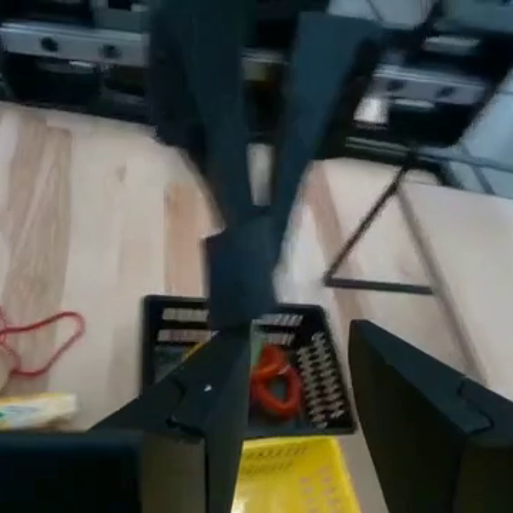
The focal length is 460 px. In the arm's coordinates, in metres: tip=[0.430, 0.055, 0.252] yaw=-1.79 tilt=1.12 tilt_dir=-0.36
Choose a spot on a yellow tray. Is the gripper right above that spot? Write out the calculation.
Yellow tray: pixel (292, 472)
Where the gripper would land: below the image
Error right in the image ~ 0.091 m
Error up in the image ~ 0.054 m
Image right, in the arm's axes = (cos(yaw), sin(yaw)) = (cos(-1.79), sin(-1.79)) = (-0.217, -0.976)
Image up, in the arm's axes = (-sin(yaw), cos(yaw)) = (0.976, -0.217)
Move = error right * image right + error up * image up = 0.091 * (-0.217, -0.976) + 0.054 * (0.976, -0.217) = (0.033, -0.101) m
New position = tip + move = (0.430, 0.055) + (0.033, -0.101) = (0.463, -0.046) m
Distance to move = sqrt(0.033**2 + (-0.101)**2) = 0.106 m
Lined up (within 0.02 m)? 0.106 >= 0.02, so no
